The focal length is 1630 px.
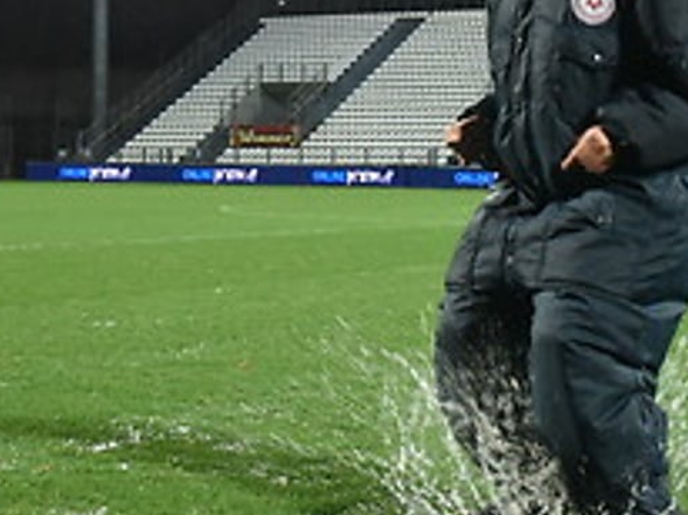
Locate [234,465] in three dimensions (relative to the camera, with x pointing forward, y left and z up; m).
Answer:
(5.55, 0.36, -0.70)

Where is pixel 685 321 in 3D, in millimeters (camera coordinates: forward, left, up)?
(10230, -2170, -410)

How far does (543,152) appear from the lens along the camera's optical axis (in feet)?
13.6

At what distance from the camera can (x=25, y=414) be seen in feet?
21.5

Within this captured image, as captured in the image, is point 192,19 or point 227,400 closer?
point 227,400

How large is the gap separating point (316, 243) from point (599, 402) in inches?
558

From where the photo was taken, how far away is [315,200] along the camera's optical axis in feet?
106

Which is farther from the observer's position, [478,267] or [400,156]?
[400,156]

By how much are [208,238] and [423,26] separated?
35.5 meters

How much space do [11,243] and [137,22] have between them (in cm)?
4210

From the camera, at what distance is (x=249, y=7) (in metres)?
58.0

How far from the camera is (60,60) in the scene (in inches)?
2226

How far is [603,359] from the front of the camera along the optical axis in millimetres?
4004

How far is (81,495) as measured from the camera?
5016 millimetres

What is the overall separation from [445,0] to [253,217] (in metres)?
31.8

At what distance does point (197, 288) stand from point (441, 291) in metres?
1.82

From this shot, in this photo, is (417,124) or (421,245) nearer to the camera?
(421,245)

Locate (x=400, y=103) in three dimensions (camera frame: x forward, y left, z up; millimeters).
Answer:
(48532, -1671, 4598)

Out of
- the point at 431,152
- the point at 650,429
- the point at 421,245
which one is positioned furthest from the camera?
the point at 431,152

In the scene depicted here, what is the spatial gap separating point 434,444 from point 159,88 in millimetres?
48335

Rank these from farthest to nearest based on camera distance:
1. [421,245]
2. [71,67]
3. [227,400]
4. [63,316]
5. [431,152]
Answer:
[71,67] > [431,152] > [421,245] > [63,316] > [227,400]

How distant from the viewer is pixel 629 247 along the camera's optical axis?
4056mm

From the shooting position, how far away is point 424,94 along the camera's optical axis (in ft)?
159
